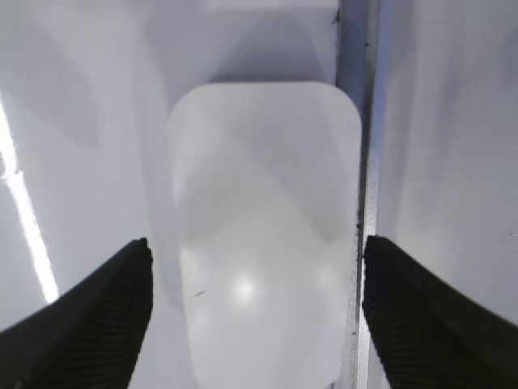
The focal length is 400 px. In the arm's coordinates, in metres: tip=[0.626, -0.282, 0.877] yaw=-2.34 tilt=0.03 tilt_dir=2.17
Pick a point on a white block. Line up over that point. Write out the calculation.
White block: pixel (263, 236)
Where the gripper would land: (256, 241)
Error right in the image ≈ 0.002 m
Error up in the image ≈ 0.002 m
Image right, in the arm's axes = (cos(yaw), sin(yaw)) = (cos(-2.34), sin(-2.34)) = (-0.696, -0.718)
Image up, in the arm's axes = (-sin(yaw), cos(yaw)) = (0.718, -0.696)
Move = error right × image right + error up × image up = 0.002 × (-0.696, -0.718) + 0.002 × (0.718, -0.696) = (0.000, -0.003) m
New position = tip + move = (0.626, -0.282) + (0.000, -0.003) = (0.626, -0.285) m
Length of the move = √(0.000² + (-0.003)²) = 0.003 m
Already lined up (within 0.02 m)? 0.003 < 0.02, so yes
